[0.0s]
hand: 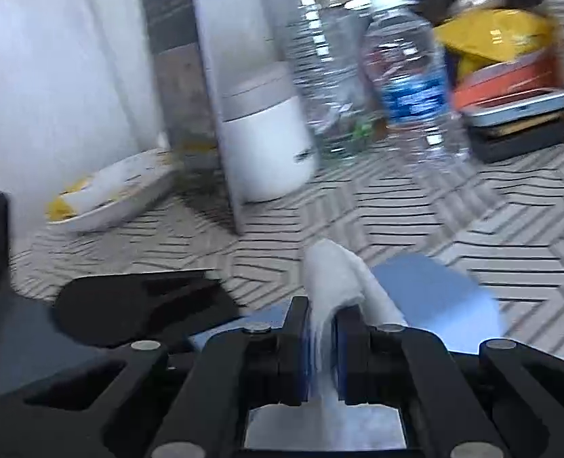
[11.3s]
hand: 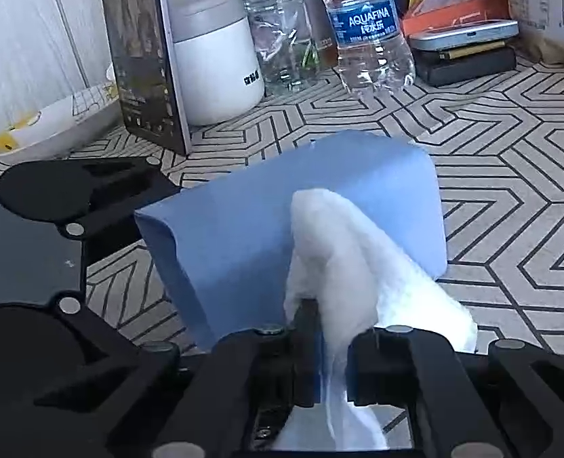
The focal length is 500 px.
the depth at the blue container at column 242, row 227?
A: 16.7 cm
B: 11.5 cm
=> A
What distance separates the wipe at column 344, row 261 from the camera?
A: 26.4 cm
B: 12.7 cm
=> B
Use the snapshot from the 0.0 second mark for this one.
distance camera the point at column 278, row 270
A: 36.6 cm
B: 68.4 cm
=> A
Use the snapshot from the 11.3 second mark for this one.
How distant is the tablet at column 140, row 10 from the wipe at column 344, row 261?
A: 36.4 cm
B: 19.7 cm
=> A
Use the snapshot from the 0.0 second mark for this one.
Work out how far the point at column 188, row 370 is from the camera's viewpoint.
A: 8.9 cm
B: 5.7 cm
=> A
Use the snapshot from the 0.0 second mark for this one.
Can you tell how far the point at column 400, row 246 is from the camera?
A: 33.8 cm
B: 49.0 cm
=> A
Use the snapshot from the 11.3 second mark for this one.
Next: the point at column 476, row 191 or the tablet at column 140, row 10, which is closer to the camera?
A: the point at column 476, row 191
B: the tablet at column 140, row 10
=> A
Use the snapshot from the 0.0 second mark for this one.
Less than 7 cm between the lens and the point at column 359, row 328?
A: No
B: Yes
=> A
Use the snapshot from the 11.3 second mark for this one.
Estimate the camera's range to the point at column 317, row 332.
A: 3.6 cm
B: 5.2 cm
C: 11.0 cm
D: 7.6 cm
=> C
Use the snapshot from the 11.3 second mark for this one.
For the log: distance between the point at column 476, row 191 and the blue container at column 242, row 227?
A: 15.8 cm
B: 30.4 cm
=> A
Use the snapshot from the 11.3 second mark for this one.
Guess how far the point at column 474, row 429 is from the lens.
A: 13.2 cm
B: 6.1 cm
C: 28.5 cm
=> B
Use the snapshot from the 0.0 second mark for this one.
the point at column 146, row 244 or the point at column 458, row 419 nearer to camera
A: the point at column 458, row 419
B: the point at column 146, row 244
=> A
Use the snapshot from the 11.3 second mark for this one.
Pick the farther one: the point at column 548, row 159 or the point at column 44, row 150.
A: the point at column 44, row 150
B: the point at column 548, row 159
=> A
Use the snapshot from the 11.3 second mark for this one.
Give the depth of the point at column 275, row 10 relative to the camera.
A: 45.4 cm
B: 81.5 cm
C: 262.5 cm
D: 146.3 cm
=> A
